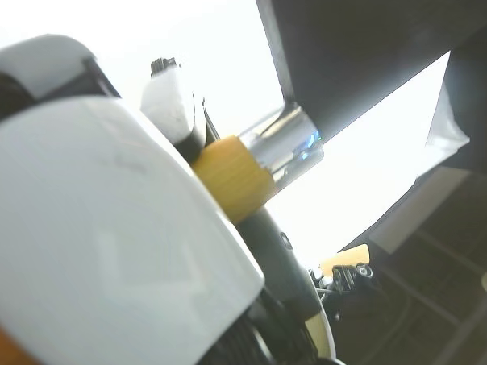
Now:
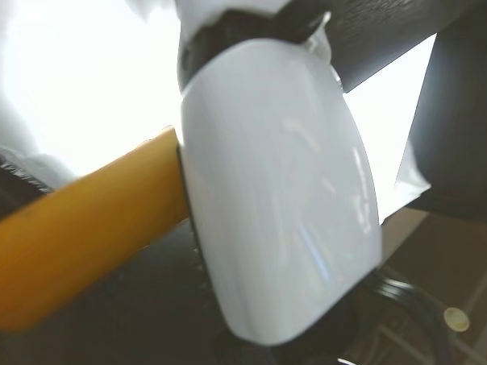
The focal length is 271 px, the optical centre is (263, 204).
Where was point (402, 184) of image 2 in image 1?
[437, 139]
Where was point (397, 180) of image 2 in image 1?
[431, 136]
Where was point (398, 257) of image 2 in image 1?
[433, 221]
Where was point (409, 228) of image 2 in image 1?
[445, 190]
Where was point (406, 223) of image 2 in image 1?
[443, 185]
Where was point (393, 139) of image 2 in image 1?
[426, 86]
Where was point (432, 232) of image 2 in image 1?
[472, 194]
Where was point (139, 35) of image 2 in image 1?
out of view
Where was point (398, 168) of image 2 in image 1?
[430, 124]
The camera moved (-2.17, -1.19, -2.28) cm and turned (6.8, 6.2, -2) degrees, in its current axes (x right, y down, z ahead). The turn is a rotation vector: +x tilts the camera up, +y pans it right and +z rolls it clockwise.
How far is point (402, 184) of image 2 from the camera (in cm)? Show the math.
Same point in image 1: (437, 139)
Lens distortion: too large to triangulate
Depth by eye ≈ 69.7 cm
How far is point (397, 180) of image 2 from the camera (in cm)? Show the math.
Same point in image 1: (431, 136)
Lens distortion: too large to triangulate
Depth by eye ≈ 68.3 cm
